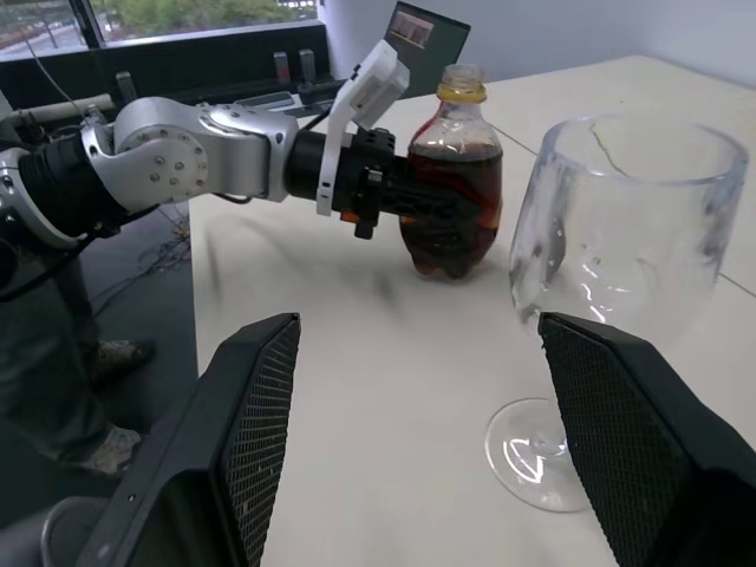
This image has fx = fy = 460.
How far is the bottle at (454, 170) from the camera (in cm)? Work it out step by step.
True span ≈ 14.7 cm
Edges: (444, 273), (466, 65)
Apparent span = √((466 - 444)² + (273 - 65)²) = 209 px
Depth = focal length × true span / apparent span = 460 × 14.7 / 209 = 32.4 cm
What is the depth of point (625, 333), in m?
0.083
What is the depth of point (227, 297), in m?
0.362
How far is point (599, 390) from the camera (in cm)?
7.8
